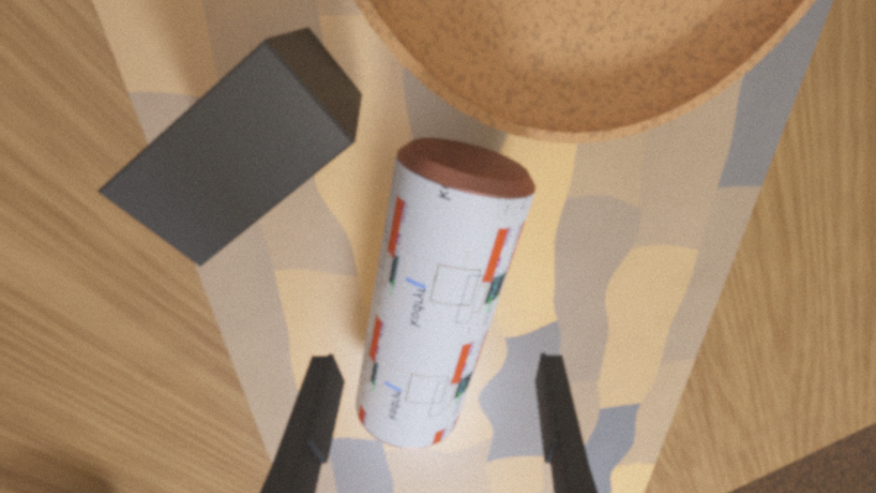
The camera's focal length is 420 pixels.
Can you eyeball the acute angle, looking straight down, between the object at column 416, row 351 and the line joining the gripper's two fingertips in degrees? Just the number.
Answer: 75
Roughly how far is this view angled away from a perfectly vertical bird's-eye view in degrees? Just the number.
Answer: 29
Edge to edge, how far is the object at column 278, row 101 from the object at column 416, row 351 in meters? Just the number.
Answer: 0.019
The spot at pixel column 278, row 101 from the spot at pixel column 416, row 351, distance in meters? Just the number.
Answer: 0.103
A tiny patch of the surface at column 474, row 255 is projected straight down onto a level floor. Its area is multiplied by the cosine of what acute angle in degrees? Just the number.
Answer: 7
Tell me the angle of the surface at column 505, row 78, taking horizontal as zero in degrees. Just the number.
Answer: 32
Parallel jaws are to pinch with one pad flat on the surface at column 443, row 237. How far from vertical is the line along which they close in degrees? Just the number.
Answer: 19
